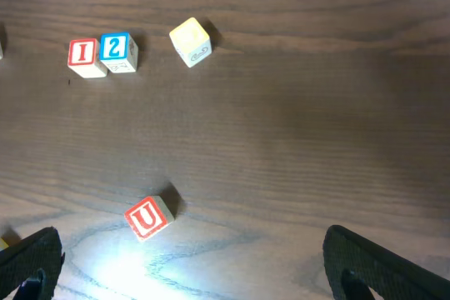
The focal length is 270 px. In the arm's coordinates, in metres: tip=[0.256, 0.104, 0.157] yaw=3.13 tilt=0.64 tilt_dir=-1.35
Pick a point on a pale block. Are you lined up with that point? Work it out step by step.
Pale block: pixel (84, 62)
Going straight down, the gripper lands at: (219, 219)
Offset right in the picture: about -0.132 m
Offset up in the picture: about 0.154 m
Picture right, in the arm's axes = (cos(yaw), sin(yaw)) = (cos(3.13), sin(3.13)) = (-1.000, 0.012)
Picture up, in the arm's axes = (-sin(yaw), cos(yaw)) = (-0.012, -1.000)
Move = offset right * picture right + offset up * picture up = -0.132 * (-1.000, 0.012) + 0.154 * (-0.012, -1.000) = (0.130, -0.156) m
New position = tip + move = (0.256, 0.104) + (0.130, -0.156) = (0.386, -0.052) m
Distance to move = sqrt(0.130^2 + (-0.156)^2) = 0.203 m
Lined up (within 0.02 m)? 0.203 >= 0.02, so no
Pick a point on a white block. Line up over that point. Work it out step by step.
White block: pixel (119, 51)
Going straight down, the gripper lands at: (219, 219)
Offset right in the picture: about -0.094 m
Offset up in the picture: about 0.164 m
Picture right, in the arm's axes = (cos(yaw), sin(yaw)) = (cos(3.13), sin(3.13)) = (-1.000, 0.012)
Picture up, in the arm's axes = (-sin(yaw), cos(yaw)) = (-0.012, -1.000)
Move = offset right * picture right + offset up * picture up = -0.094 * (-1.000, 0.012) + 0.164 * (-0.012, -1.000) = (0.092, -0.165) m
New position = tip + move = (0.256, 0.104) + (0.092, -0.165) = (0.348, -0.061) m
Distance to move = sqrt(0.092^2 + (-0.165)^2) = 0.189 m
Lined up before moving (within 0.02 m)? 0.189 >= 0.02, so no
